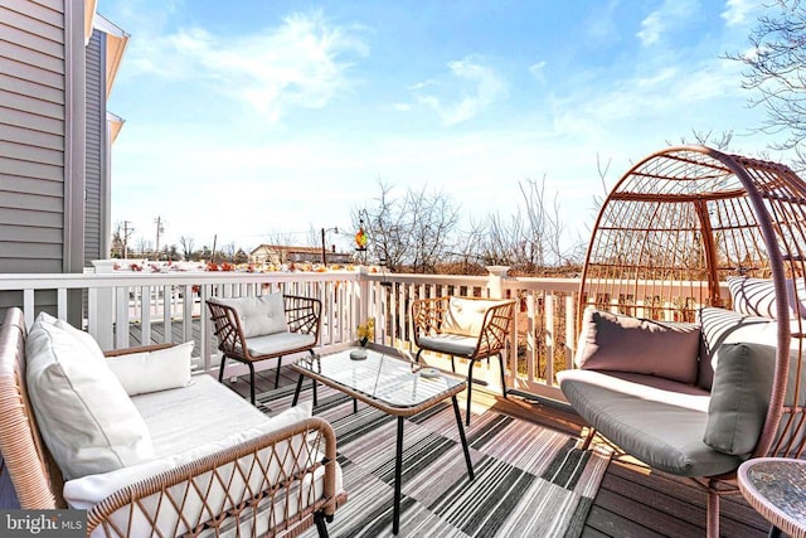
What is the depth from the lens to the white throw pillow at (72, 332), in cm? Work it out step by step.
Edges: (36, 317), (103, 356)
Real size across the line of sight ≈ 33.8 cm
Size in pixels = √((103 − 36)² + (356 − 317)²) = 78 px
Focal length ≈ 350 px
Distance = focal length × real size / size in pixels = 350 × 33.8 / 78 = 151.7 cm
